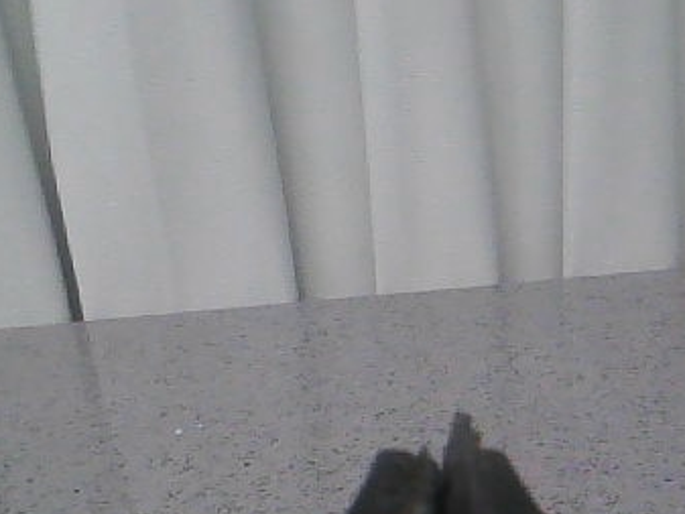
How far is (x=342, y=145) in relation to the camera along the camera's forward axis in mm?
696

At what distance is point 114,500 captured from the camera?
0.48 metres

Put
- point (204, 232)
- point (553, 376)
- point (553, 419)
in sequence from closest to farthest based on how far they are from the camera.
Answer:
point (553, 419) < point (553, 376) < point (204, 232)

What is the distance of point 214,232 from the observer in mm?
702

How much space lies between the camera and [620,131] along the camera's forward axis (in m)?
0.68

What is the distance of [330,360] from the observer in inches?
24.23

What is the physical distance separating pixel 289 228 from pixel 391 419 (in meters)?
0.22

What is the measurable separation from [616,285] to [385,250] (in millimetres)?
165

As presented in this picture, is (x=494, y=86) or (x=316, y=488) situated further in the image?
(x=494, y=86)

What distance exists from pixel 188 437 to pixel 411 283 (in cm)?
23.4

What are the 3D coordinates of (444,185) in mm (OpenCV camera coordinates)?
(71, -49, 690)

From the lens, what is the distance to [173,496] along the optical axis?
1.577 ft

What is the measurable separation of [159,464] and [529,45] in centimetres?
36.7

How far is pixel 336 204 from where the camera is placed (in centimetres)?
70.9

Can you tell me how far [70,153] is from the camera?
0.69m

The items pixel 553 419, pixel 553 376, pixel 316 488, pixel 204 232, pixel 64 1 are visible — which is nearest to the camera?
pixel 316 488

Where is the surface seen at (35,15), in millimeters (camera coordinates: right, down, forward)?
(-191, -151, 660)

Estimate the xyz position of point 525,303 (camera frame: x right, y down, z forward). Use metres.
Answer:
(0.124, 0.032, 0.670)

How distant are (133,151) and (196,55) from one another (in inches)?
3.03

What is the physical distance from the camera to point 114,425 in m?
0.56

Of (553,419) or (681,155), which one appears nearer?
(553,419)

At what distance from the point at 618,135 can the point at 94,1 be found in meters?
0.35

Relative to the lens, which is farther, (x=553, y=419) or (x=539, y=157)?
(x=539, y=157)
